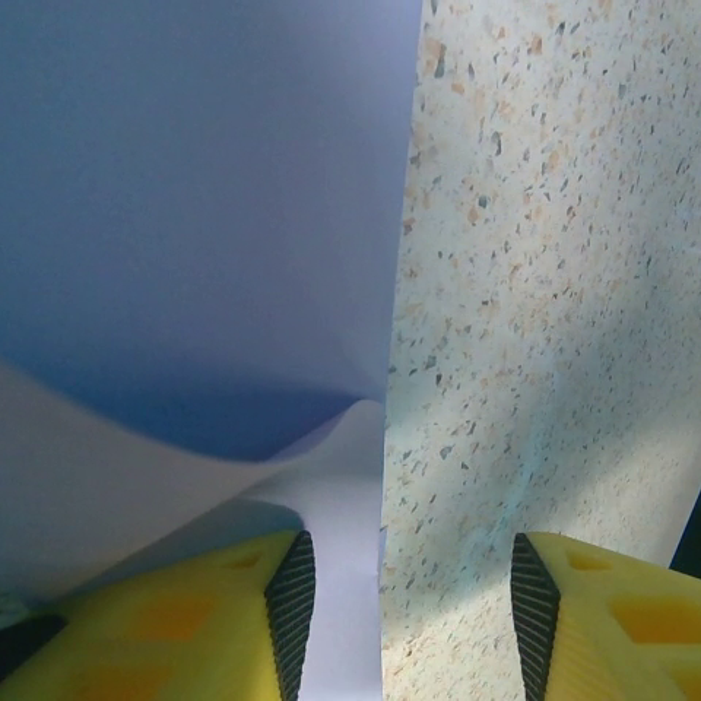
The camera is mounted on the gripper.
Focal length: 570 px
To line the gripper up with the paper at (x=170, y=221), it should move 2.7 cm to the left and 5.7 cm up.
